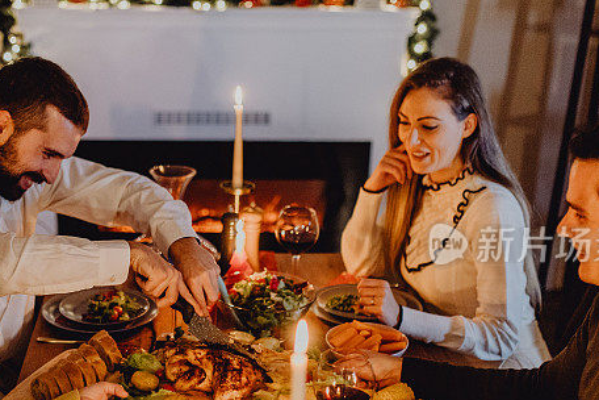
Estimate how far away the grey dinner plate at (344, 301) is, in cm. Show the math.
Edges: (313, 307), (421, 303)
Real size: about 26.9 cm
Size in pixels = sqrt((421 - 313)^2 + (307 - 303)^2) = 108 px
Focal length: about 890 px
Depth = focal length * real size / size in pixels = 890 * 26.9 / 108 = 221.7 cm
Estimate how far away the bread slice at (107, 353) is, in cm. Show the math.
Edges: (95, 333), (118, 363)
Real size: about 7.8 cm
Size in pixels = sqrt((118 - 95)^2 + (363 - 333)^2) = 38 px
Depth = focal length * real size / size in pixels = 890 * 7.8 / 38 = 182.7 cm
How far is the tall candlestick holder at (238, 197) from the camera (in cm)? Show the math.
Edges: (220, 187), (255, 187)
Real size: about 9.4 cm
Size in pixels = 255 - 220 = 35 px
Depth = focal length * real size / size in pixels = 890 * 9.4 / 35 = 239.0 cm
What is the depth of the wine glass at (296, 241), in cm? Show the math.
Edges: (313, 208), (291, 273)
Real size: about 16.6 cm
Size in pixels = sqrt((313 - 291)^2 + (273 - 208)^2) = 69 px
Depth = focal length * real size / size in pixels = 890 * 16.6 / 69 = 214.1 cm
